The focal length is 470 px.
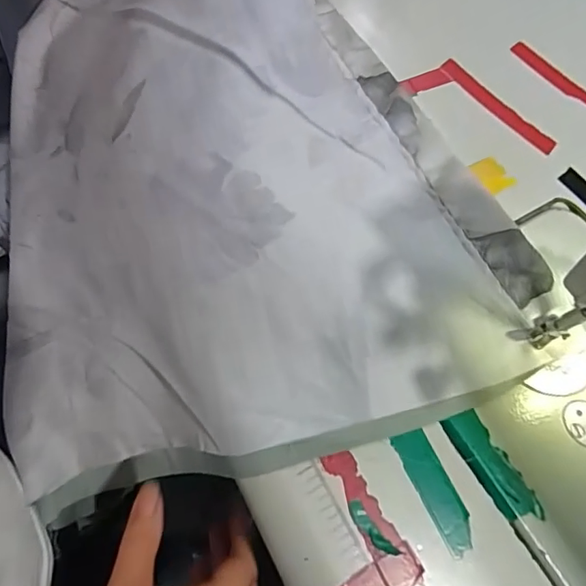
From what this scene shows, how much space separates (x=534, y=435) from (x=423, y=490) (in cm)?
7.5

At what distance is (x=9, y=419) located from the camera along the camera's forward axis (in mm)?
381

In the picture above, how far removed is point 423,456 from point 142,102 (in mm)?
284

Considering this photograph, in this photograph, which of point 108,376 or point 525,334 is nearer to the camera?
point 525,334

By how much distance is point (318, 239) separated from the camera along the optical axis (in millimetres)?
294

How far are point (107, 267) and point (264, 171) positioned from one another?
0.465 feet

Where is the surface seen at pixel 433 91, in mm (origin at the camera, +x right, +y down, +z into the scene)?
(117, -174, 395)

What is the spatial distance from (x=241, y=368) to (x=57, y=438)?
202mm

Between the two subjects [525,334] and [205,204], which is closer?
[205,204]

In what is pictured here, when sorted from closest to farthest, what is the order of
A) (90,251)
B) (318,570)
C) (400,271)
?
(318,570) < (400,271) < (90,251)

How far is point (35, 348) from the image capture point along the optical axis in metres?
0.384

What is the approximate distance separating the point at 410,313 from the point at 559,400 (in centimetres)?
10.0

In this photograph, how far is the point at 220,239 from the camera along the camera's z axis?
0.290m

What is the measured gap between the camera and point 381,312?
29.5cm

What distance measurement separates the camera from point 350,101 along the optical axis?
368 mm

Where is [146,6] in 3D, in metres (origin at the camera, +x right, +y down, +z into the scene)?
(-0.116, -0.228, 0.328)

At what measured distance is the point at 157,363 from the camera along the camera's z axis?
33.1cm

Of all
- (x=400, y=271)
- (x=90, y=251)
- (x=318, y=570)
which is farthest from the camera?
(x=90, y=251)

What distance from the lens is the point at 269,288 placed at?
0.950ft

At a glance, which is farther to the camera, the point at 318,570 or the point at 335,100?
the point at 335,100

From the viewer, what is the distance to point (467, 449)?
0.299 meters

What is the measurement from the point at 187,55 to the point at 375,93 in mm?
164

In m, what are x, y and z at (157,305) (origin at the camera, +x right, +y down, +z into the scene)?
(-0.094, 0.007, 0.315)
